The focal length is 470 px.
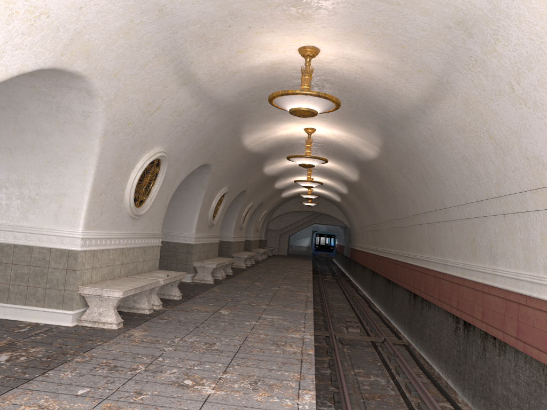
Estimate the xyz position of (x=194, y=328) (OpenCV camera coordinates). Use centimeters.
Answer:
(-111, 173, 666)

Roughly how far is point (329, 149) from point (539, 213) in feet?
28.2

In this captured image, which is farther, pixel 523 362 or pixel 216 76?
pixel 216 76

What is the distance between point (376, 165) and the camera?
12.2 m

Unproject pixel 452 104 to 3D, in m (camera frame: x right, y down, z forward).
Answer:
(2.32, -1.30, 6.16)

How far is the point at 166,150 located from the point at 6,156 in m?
2.54

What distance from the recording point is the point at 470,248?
7706 millimetres

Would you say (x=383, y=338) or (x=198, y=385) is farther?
(x=383, y=338)

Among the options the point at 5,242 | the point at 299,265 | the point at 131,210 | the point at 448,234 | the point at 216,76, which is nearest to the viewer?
the point at 5,242

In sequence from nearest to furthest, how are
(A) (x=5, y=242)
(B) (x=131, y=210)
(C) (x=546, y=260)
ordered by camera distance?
(C) (x=546, y=260), (A) (x=5, y=242), (B) (x=131, y=210)

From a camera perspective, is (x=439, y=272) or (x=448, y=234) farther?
(x=439, y=272)

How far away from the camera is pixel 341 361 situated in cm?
925

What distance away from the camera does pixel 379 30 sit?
18.2ft

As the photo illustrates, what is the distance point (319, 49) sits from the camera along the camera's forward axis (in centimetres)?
653

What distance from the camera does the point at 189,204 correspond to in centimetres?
1212

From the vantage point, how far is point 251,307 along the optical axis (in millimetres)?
8956

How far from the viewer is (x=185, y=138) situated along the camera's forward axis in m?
8.39

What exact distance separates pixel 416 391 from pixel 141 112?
6.13m

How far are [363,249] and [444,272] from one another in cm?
1431

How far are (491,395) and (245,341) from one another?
359 centimetres

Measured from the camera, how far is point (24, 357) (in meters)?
4.60

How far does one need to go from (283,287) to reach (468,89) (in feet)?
27.4

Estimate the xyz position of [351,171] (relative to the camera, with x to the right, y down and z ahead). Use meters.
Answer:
(2.57, -1.09, 15.53)
